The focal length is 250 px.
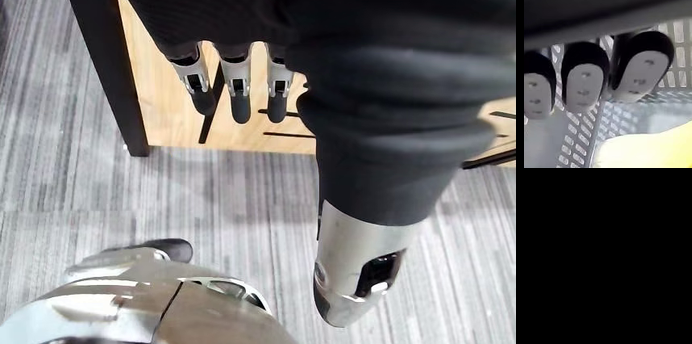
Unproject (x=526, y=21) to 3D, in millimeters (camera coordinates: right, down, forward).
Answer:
(-20, -16, 61)

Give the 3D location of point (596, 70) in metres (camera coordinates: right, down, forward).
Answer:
(-0.004, -0.004, 0.087)

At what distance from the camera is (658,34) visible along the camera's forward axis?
0.285ft

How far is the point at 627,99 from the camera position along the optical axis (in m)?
0.105

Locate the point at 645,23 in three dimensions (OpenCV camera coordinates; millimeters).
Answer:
(8, -14, 66)

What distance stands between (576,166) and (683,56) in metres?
0.162

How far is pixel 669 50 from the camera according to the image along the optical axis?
0.088 meters

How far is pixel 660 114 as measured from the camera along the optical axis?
0.337 metres

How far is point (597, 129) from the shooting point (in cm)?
33.9

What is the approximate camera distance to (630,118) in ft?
1.137

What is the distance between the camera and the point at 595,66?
0.085 meters

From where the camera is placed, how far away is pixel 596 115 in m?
0.342

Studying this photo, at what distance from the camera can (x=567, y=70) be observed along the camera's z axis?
0.086 meters
